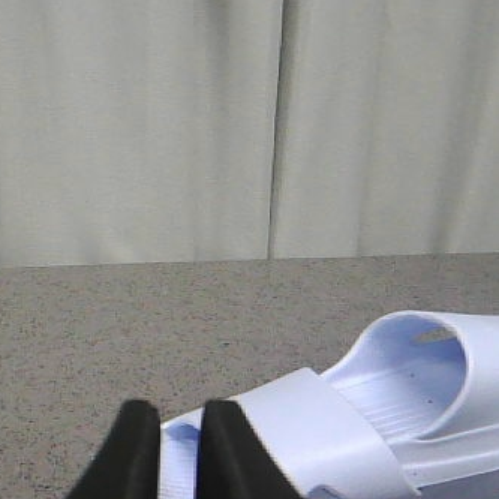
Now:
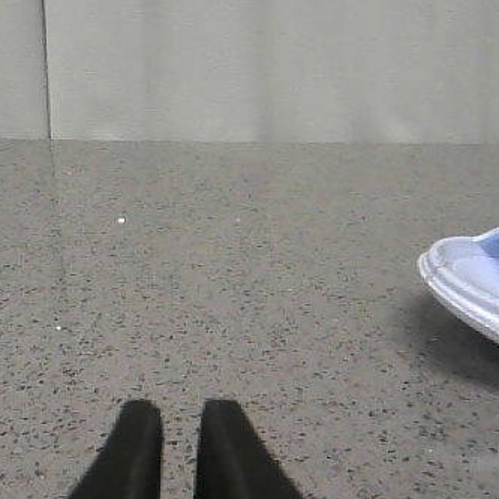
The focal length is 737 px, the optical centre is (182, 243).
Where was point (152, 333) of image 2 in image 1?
out of view
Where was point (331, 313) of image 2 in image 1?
out of view
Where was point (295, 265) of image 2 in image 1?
[9, 447]
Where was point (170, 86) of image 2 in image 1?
out of view
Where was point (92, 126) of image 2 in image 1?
out of view
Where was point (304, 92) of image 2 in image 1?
[31, 219]
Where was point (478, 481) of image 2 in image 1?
out of view
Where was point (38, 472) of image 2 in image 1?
out of view
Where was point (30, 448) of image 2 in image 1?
out of view
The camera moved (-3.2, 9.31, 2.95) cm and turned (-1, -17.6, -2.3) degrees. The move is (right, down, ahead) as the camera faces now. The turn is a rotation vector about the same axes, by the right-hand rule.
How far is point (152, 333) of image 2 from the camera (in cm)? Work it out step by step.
Same point in image 1: out of view, so can't triangulate
Estimated depth ≈ 33.0 cm
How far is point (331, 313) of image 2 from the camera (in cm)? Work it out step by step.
Same point in image 1: out of view, so can't triangulate
Estimated depth ≈ 34.7 cm
